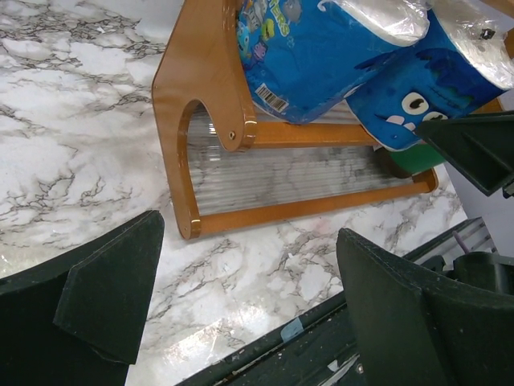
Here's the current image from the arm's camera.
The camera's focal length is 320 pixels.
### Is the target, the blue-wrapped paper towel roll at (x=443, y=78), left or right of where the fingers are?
Right.

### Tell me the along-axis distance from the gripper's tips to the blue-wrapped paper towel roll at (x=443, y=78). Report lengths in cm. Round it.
14 cm.

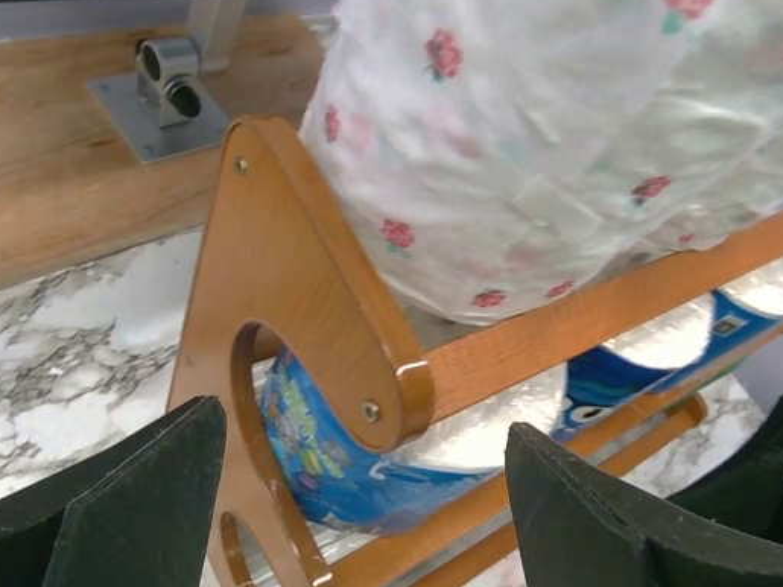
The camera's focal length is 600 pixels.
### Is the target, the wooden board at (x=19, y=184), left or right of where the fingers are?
Left.

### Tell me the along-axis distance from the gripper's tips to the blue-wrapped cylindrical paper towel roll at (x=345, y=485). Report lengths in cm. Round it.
3 cm.

